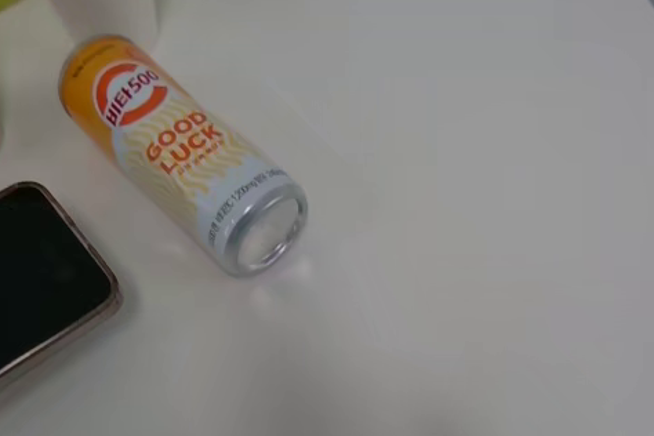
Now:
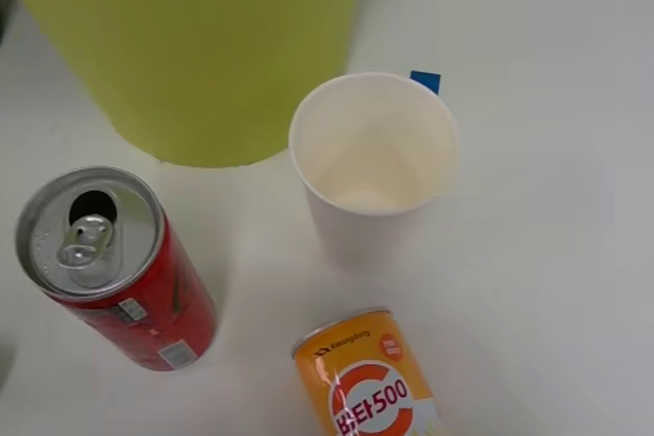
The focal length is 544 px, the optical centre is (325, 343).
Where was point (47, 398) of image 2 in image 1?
out of view
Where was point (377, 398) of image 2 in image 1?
[132, 83]
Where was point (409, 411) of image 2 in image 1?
[163, 88]
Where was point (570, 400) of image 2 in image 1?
[328, 102]
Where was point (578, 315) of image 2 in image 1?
[316, 45]
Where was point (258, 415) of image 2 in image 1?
[59, 187]
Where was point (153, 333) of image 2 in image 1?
out of view
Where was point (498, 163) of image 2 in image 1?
out of view
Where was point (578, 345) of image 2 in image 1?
[323, 65]
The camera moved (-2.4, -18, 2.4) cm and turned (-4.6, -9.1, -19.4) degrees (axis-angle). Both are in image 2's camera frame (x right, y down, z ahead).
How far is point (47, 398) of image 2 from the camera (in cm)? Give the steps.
In image 1: out of view, so can't triangulate
Estimated depth ≈ 27.7 cm
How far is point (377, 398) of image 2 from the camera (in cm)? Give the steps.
In image 1: (132, 83)
Lens distortion: small
With the camera's turn undone = (132, 83) rotated by (4.6, 9.1, 19.4) degrees = (321, 0)
Disparity in y = 0 - 398 = -398 px
Pixels from centre = 0 - 343 = -343 px
Depth = (focal length * move down - pixels from centre * move ahead) / disparity = (544 * (-18) - (-343) * 2.4) / (-398) = (-9792 - (-823.2)) / (-398) = -8968.8 / (-398) = 22.5 cm
